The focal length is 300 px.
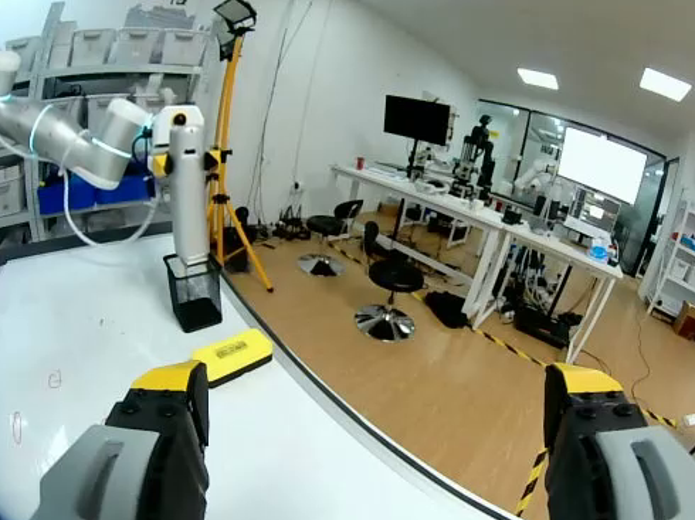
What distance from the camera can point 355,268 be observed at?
8.043ft

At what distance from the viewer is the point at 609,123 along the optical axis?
322.5 centimetres

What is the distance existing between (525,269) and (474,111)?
4.016m

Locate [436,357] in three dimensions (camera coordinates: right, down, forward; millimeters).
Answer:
(488, 559, 1573)

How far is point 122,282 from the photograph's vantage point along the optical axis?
462mm

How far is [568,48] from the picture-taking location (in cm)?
197.7

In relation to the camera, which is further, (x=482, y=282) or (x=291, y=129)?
(x=291, y=129)

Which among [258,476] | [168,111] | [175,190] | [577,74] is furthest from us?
[577,74]

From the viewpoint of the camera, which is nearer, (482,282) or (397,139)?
(482,282)

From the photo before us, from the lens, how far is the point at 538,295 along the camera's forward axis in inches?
88.89

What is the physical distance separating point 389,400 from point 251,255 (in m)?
1.218

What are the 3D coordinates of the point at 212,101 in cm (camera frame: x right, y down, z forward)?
(-111.0, -122.4, 195.8)

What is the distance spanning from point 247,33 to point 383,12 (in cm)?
177.6

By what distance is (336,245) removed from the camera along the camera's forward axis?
2.814 metres

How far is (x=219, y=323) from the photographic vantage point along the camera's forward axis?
0.439 m

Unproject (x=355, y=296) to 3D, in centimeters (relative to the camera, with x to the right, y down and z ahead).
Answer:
(5.2, 25.7, 207.5)

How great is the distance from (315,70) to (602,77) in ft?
11.555

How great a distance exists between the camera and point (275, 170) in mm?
2766

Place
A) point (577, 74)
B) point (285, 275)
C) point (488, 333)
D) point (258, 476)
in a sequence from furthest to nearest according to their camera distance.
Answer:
point (577, 74) > point (285, 275) > point (488, 333) > point (258, 476)

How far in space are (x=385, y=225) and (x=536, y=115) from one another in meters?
3.820

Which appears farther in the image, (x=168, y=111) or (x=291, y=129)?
(x=291, y=129)

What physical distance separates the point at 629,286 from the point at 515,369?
3.480 m

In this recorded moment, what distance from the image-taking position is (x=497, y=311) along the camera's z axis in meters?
2.107
